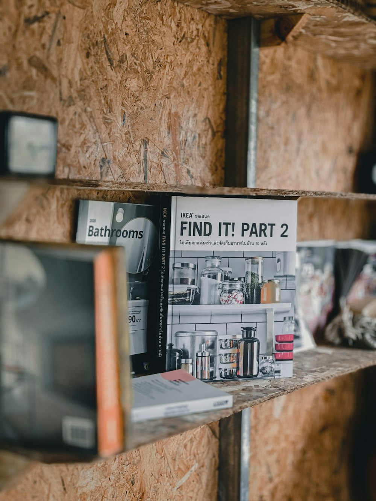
the spot at (194, 311) rearward offset from the spot at (101, 266) = 253 millimeters
real distance the white book lying flat @ (175, 395) to the magazine cover @ (228, 286) = 199 millimeters
the spot at (194, 311)–the spot at (196, 317) distance = 10 millimeters
